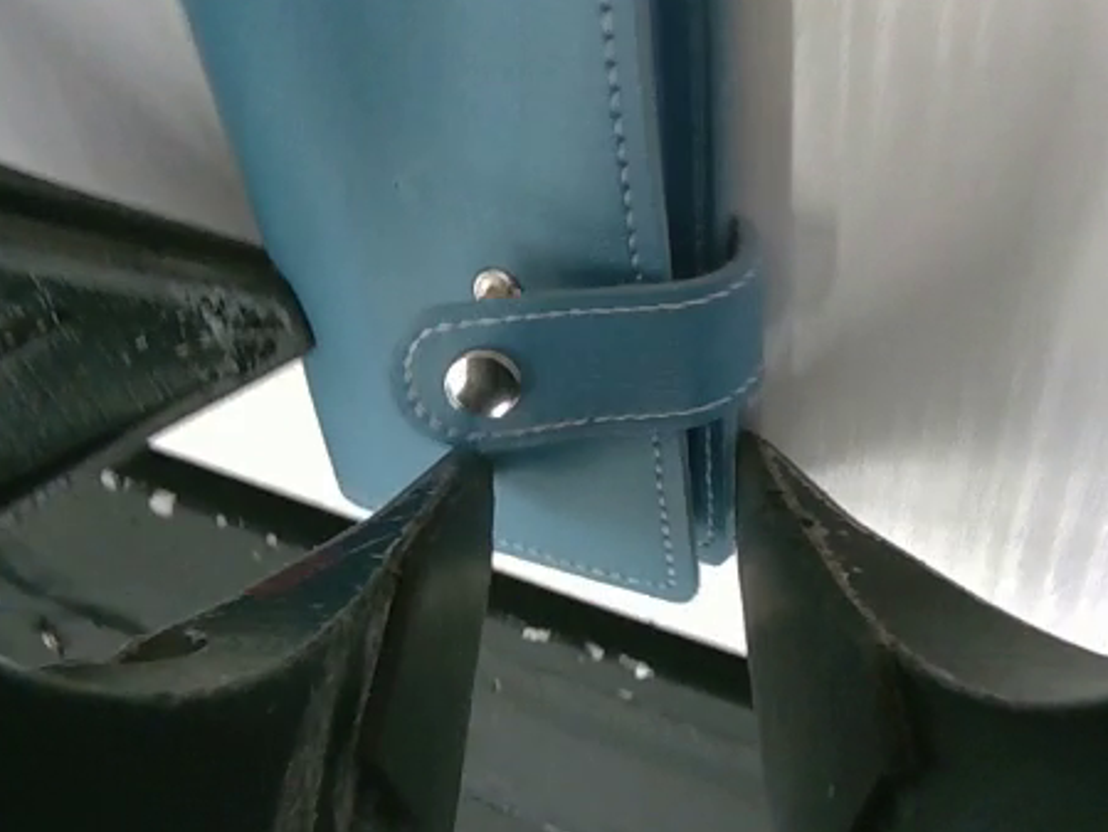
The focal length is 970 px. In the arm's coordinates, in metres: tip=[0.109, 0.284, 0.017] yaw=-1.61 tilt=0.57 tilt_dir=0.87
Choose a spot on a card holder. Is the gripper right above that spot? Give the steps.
Card holder: pixel (460, 72)
Spot straight below the gripper: (614, 457)
Gap right in the image ~ -0.014 m
Gap up in the image ~ 0.059 m
Image right, in the arm's axes = (cos(yaw), sin(yaw)) = (cos(-1.61), sin(-1.61)) = (-0.039, -0.999)
Image up, in the arm's axes = (-sin(yaw), cos(yaw)) = (0.999, -0.039)
Move = gap right * image right + gap up * image up = -0.014 * (-0.039, -0.999) + 0.059 * (0.999, -0.039) = (0.059, 0.012) m
Target = tip + move = (0.109, 0.284) + (0.059, 0.012) = (0.168, 0.296) m
Distance to move = sqrt(0.059**2 + 0.012**2) = 0.060 m
Lined up (within 0.02 m)? 0.060 >= 0.02, so no
